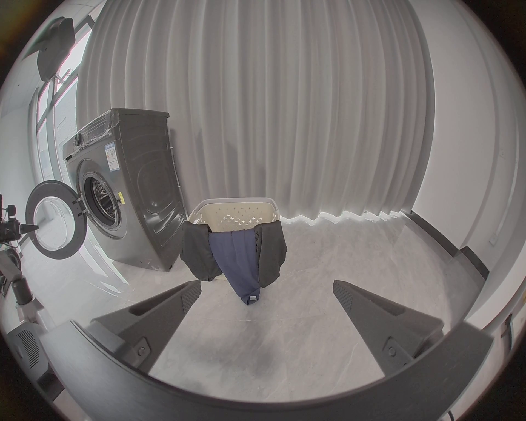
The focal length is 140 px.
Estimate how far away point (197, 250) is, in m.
0.52
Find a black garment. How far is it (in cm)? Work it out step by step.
Pixel: (271, 246)
Edge pixels: (256, 255), (285, 252)
Size in pixels = √((285 − 256)² + (255 − 252)²) = 29 px
True size ≈ 11.2 cm
Depth = focal length × true size ÷ size in pixels = 140 × 11.2 ÷ 29 = 54.1 cm
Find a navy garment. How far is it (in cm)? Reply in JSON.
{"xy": [233, 249], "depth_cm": 51.5}
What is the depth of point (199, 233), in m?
0.50
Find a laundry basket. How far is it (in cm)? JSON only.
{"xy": [234, 214], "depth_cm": 76.4}
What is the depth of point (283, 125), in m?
0.86
